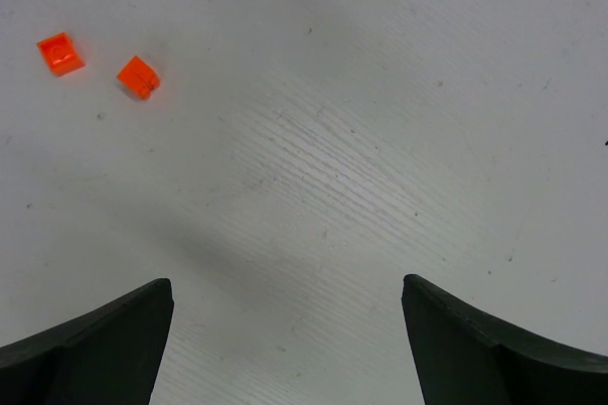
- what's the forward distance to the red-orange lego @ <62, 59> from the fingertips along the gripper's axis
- 12.6 centimetres
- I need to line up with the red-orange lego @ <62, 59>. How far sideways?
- Left by 12.2 centimetres
